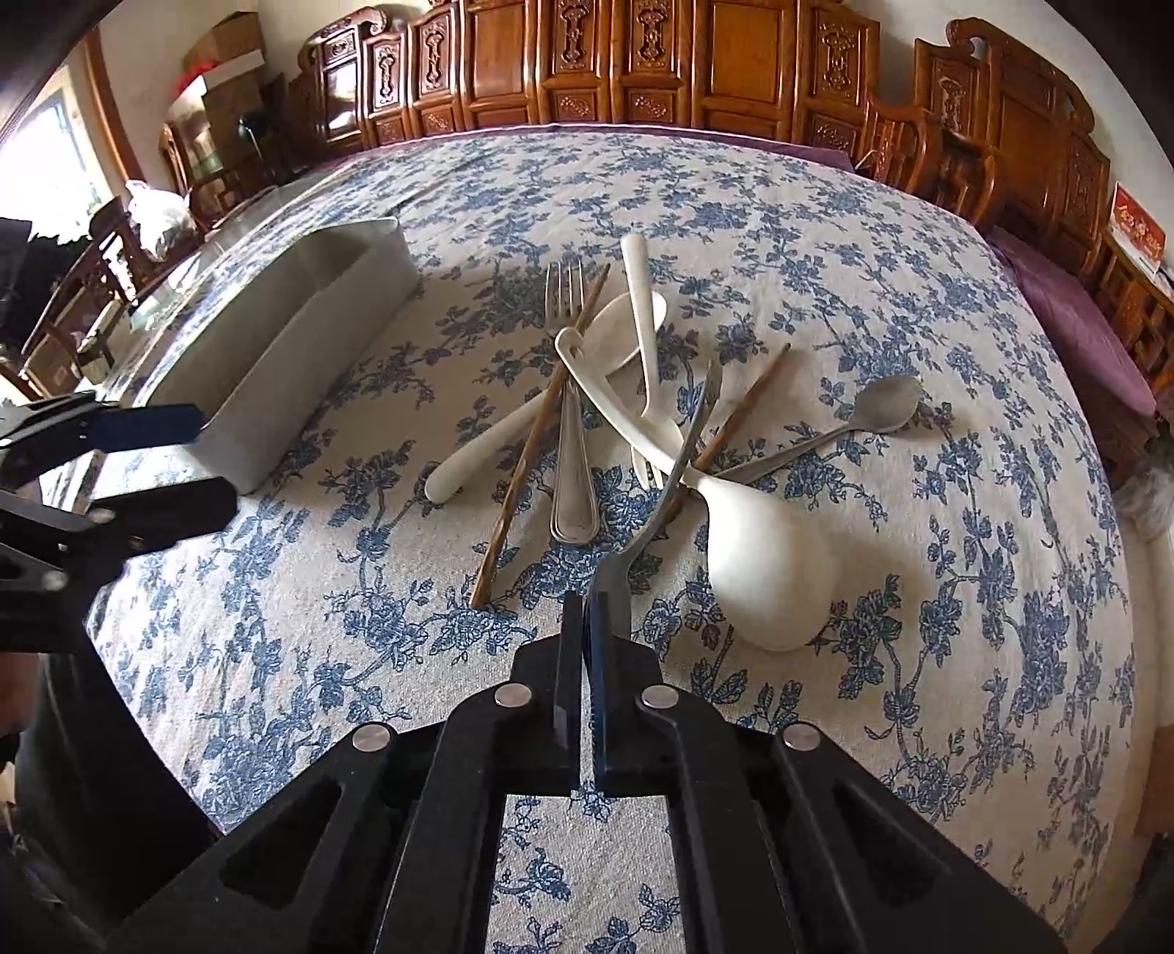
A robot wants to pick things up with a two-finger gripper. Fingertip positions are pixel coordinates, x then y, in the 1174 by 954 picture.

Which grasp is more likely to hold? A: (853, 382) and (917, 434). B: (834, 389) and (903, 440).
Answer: A

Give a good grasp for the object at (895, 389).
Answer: [[847, 365], [930, 451]]

